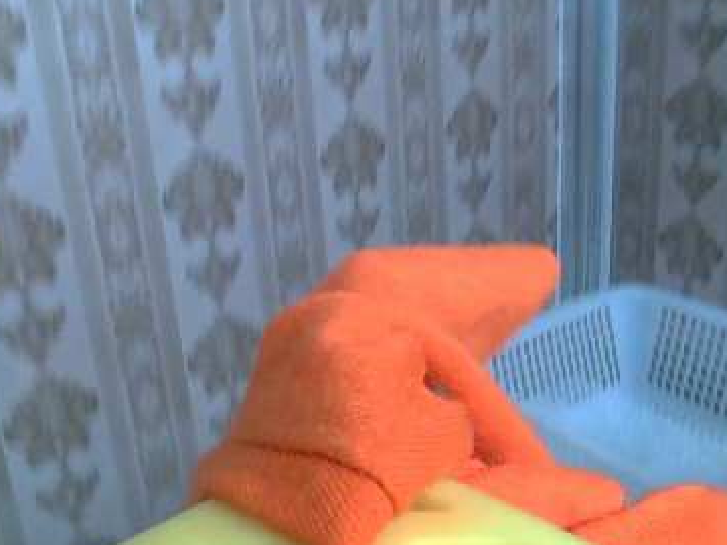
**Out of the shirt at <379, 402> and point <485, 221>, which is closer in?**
the shirt at <379, 402>

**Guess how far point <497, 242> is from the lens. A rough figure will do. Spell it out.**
thirty-two inches

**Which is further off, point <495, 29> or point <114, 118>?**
point <495, 29>

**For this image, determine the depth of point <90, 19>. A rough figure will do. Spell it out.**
twenty inches

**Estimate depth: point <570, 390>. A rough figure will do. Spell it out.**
thirty-two inches

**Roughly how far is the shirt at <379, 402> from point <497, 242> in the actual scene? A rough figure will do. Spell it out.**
twenty-nine inches

